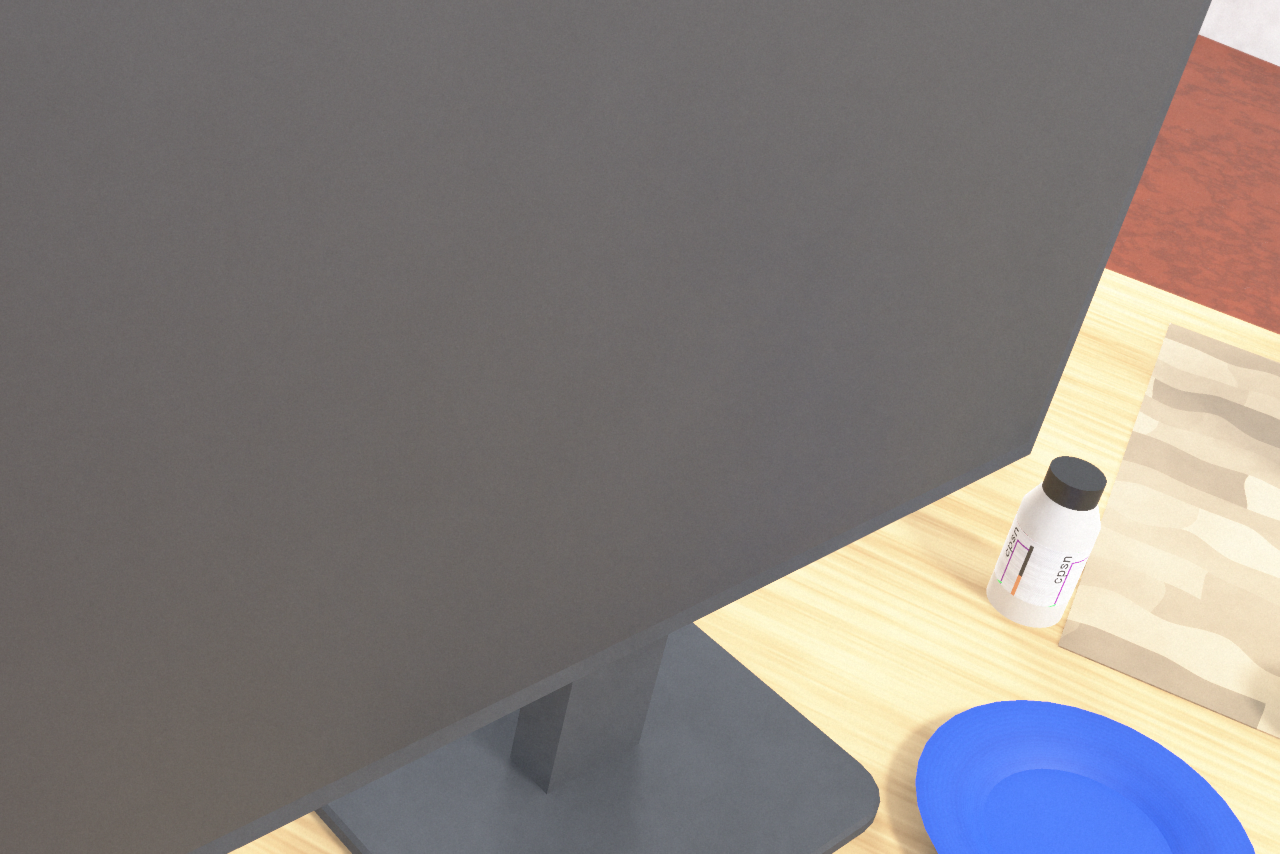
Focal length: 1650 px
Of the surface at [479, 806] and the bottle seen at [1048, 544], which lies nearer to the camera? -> the surface at [479, 806]
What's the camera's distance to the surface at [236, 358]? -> 0.433 meters
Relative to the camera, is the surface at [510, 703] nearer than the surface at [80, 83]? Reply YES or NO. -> NO
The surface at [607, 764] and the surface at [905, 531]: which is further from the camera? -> the surface at [905, 531]
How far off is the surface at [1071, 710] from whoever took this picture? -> 0.812 meters
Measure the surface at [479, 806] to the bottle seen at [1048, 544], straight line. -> 0.337 meters
